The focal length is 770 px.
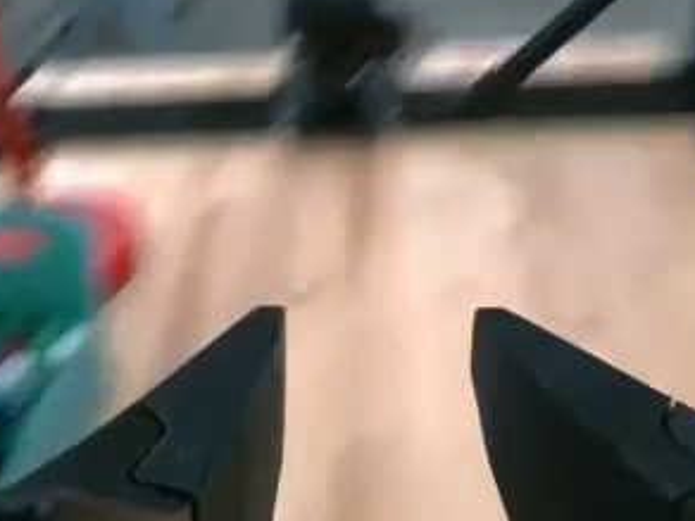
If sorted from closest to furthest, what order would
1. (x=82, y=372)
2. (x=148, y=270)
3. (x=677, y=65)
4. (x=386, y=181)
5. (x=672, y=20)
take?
(x=82, y=372)
(x=148, y=270)
(x=386, y=181)
(x=677, y=65)
(x=672, y=20)

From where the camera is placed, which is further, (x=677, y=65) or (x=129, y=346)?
(x=677, y=65)

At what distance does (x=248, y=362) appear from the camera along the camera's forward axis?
8.7 centimetres

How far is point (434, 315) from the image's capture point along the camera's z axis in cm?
58.4

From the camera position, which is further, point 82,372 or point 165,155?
point 165,155

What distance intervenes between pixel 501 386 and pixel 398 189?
62.2 cm

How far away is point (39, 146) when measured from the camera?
810 mm

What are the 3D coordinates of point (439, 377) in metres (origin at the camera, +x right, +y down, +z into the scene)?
(0.062, 0.079, 0.538)

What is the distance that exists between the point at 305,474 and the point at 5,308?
0.841 feet

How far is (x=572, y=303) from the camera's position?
58.4 cm

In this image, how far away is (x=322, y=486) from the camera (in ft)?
1.561

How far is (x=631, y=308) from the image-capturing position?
22.67 inches

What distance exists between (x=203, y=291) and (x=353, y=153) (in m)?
0.229

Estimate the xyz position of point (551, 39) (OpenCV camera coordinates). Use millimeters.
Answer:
(189, -207, 716)

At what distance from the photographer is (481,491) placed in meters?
0.467

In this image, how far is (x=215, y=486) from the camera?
0.067 meters

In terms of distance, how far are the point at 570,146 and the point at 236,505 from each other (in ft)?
2.373

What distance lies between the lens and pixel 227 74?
89.7 centimetres

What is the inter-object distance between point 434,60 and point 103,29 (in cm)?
259.6

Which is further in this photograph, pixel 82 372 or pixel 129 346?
pixel 129 346

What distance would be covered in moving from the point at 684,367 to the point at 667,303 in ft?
0.205

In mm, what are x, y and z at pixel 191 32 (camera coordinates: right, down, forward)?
(-613, -897, 2950)

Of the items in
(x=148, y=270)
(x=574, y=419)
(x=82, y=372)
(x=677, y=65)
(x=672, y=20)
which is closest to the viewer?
(x=574, y=419)
